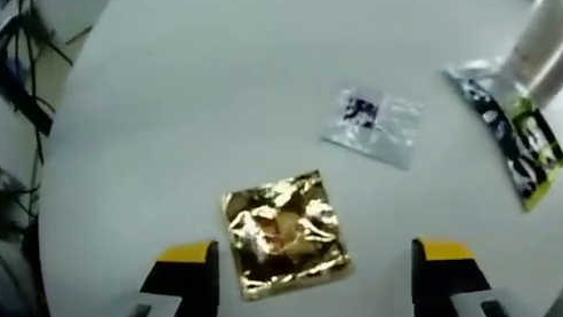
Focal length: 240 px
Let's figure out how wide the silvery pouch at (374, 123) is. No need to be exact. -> 6 cm
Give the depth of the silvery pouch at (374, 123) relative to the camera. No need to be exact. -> 17 cm
